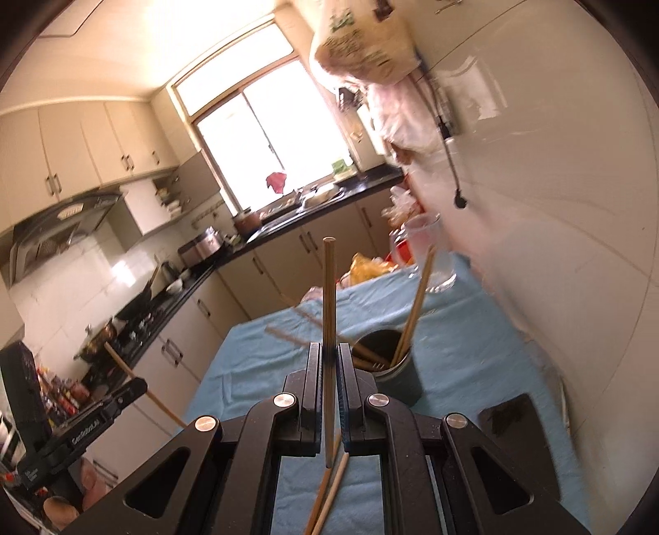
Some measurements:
Need to know if the point at x=298, y=422 is further from the camera than the point at x=339, y=196. Write 1 for yes and 0 for no.

0

So how far away from us is the point at x=399, y=110 in this picture? Roughly is fine. Don't use digits.

Twenty-two inches.

farther from camera: the point at x=294, y=427 or the point at x=307, y=117?

The point at x=307, y=117.

Where along the depth axis is the point at x=434, y=155, counting from the camera? Roughly is fine. Don't use digits.

Twenty-seven inches.

